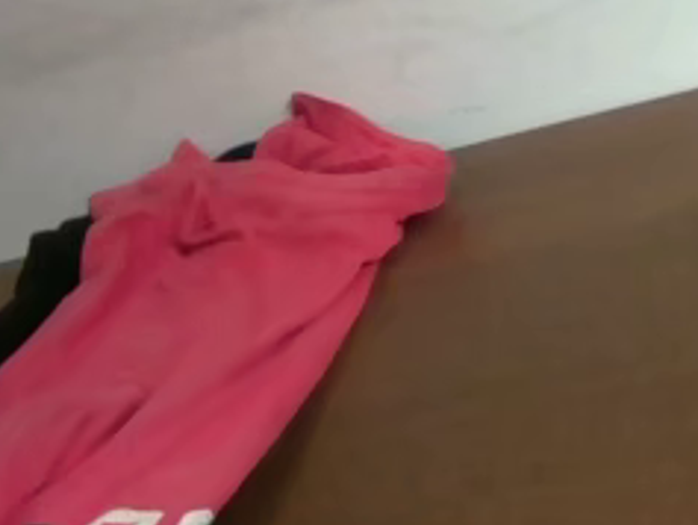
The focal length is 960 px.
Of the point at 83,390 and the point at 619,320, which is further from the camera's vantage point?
the point at 83,390

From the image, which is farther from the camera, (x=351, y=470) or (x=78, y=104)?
(x=78, y=104)

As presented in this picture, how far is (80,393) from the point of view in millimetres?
465

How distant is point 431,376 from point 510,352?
3.6 cm

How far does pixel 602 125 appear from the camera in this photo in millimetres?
586

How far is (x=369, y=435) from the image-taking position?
40.6cm

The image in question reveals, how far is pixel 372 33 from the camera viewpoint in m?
0.604

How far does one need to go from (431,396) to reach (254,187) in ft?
0.757

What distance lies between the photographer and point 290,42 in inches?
24.18

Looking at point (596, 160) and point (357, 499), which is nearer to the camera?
point (357, 499)

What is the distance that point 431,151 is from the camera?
579 mm

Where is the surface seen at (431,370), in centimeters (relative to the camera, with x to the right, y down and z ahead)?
(3.8, 4.8, 42.9)

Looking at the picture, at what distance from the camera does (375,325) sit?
1.568ft

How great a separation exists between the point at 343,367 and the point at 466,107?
0.770ft

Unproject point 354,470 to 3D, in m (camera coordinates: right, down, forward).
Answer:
(0.004, 0.082, 0.389)

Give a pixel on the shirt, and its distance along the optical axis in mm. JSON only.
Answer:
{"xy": [160, 396], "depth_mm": 441}

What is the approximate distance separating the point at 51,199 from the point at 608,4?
0.395 m

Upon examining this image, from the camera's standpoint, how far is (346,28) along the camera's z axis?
604 mm
